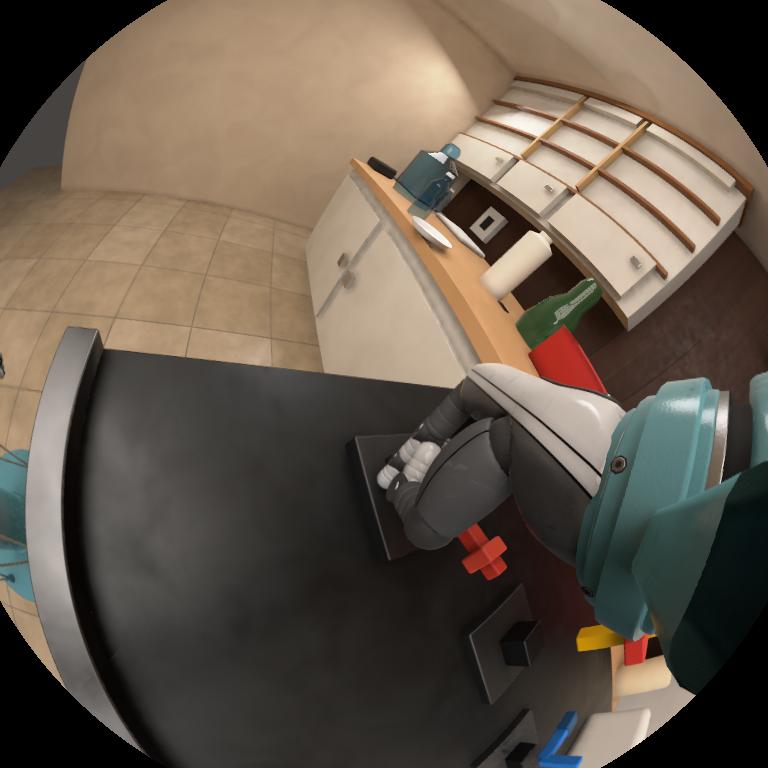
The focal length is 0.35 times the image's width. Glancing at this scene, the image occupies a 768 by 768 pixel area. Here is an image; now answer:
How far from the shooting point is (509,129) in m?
1.234

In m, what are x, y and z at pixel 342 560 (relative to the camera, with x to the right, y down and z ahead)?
(-0.027, 0.113, 0.143)

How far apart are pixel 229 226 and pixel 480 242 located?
2153 millimetres

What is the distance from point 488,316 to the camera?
0.717 meters

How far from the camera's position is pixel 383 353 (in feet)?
3.140

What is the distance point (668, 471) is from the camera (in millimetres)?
23

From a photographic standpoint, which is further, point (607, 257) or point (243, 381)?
point (607, 257)

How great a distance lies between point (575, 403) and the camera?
58 mm

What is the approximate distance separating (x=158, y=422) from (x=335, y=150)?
99.32 inches

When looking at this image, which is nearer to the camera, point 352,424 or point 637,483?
point 637,483

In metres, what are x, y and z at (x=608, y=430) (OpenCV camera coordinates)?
(0.053, 0.011, 0.046)

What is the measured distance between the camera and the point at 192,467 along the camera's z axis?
0.121 metres

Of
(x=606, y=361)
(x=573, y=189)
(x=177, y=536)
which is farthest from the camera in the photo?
(x=606, y=361)

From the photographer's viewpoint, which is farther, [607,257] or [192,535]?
[607,257]

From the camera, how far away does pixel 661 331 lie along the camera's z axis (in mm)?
933

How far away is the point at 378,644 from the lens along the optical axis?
115mm

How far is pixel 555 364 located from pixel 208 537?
34.16 inches

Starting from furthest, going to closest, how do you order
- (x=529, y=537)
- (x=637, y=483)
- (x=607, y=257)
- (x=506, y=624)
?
(x=607, y=257) → (x=529, y=537) → (x=506, y=624) → (x=637, y=483)

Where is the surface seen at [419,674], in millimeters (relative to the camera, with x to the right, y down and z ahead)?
(26, 212, 109)

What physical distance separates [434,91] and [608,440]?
2.767m

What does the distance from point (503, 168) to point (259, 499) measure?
2209 millimetres

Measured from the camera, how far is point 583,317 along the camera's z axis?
136.8 centimetres

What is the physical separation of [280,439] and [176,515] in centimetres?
8.6
